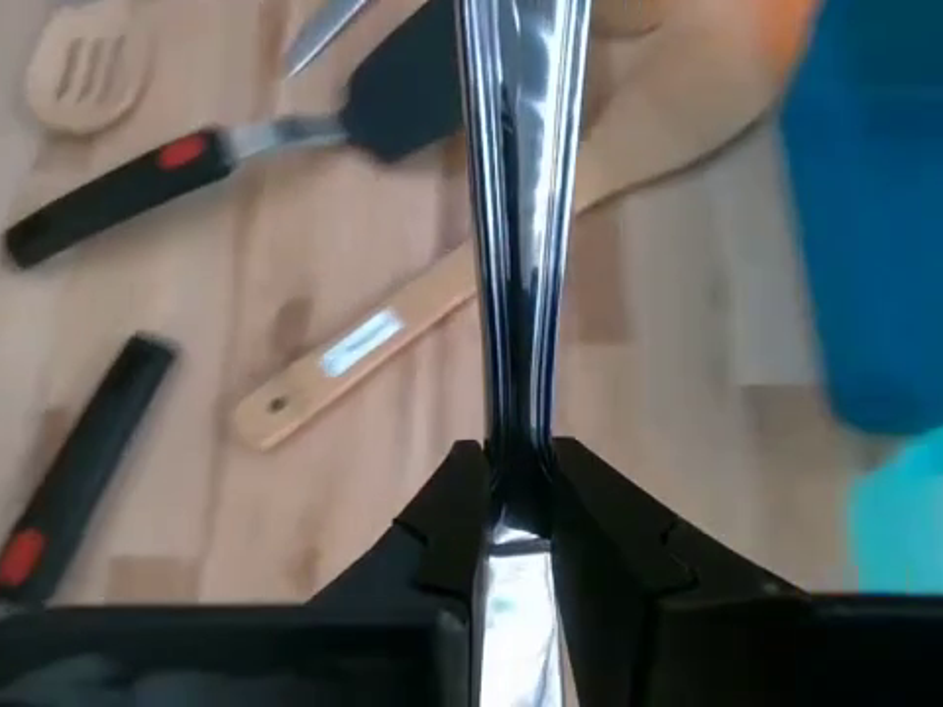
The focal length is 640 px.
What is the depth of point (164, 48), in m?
0.353
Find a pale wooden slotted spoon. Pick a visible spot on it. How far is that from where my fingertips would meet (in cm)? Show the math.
Where the fingertips would meet: at (523, 460), depth ~ 10.9 cm
Pale wooden slotted spoon: at (93, 52), depth ~ 35.0 cm
Ahead = object depth - fingertip depth = 35.0 - 10.9 = 24.1 cm
Right of the fingertips ~ -21.6 cm
Down from the fingertips ~ -18.6 cm
Total distance = sqrt(ahead**2 + right**2 + down**2) = sqrt(24.1**2 + (-21.6)**2 + (-18.6)**2) = 37.3 cm
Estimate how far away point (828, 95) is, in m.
0.299
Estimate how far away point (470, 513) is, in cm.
7.6
